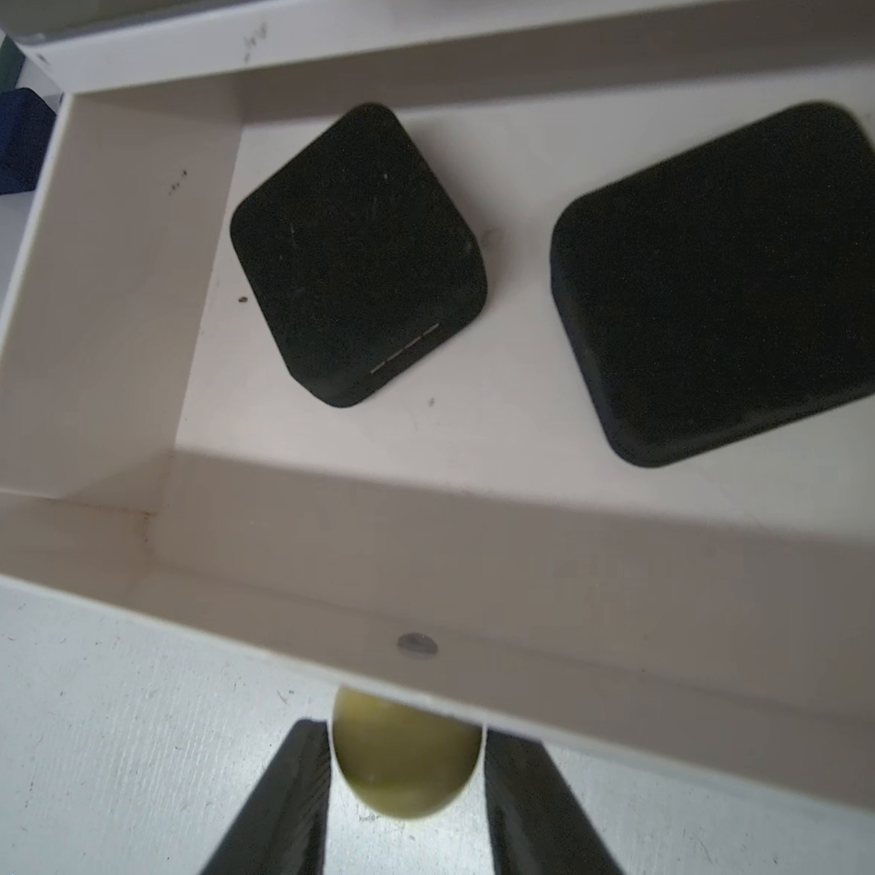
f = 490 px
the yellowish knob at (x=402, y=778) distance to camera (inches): 3.2
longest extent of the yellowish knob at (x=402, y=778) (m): 0.023
